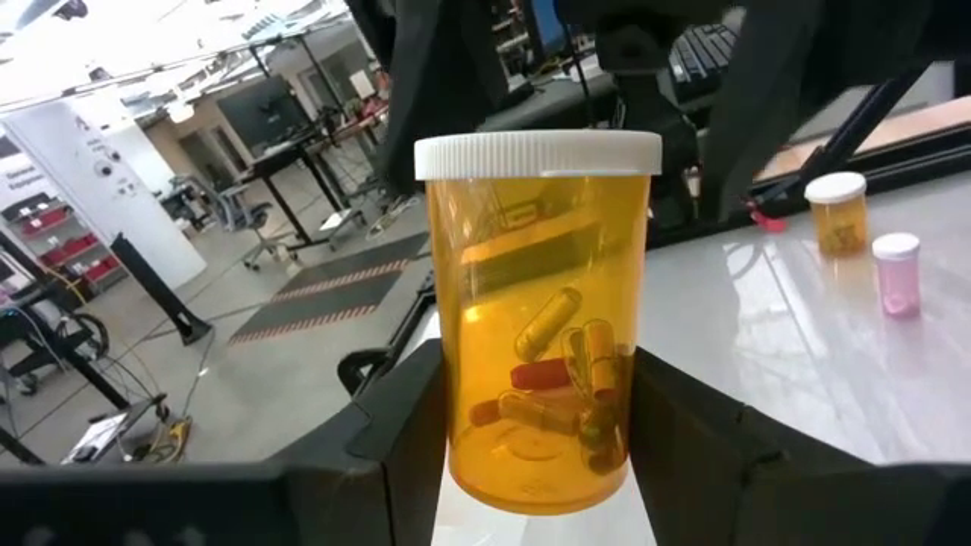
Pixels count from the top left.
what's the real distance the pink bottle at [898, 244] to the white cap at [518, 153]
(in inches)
16.3 inches
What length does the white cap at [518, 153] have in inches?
1.7 inches
